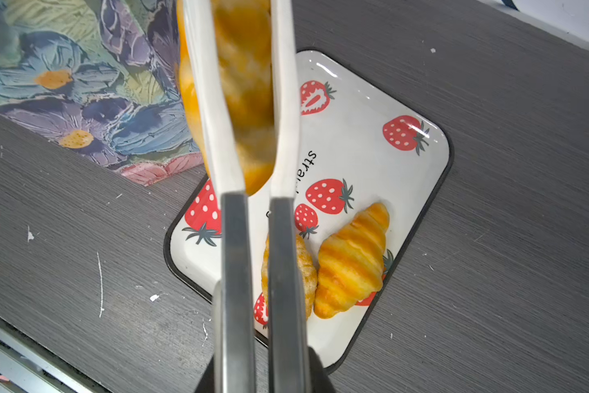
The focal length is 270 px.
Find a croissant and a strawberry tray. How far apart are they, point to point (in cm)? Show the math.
Croissant: pixel (352, 250), depth ≈ 32.0 cm
Strawberry tray: pixel (376, 153), depth ≈ 38.3 cm
Offset across the image ≈ 12.8 cm
Depth offset = 38.3 - 32.0 = 6.3 cm
Straight-line distance = √(offset across the image² + depth offset²) = √(12.8² + 6.3²) = 14.3 cm
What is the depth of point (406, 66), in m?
0.40
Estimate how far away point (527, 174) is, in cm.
37.7
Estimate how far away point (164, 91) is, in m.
0.23
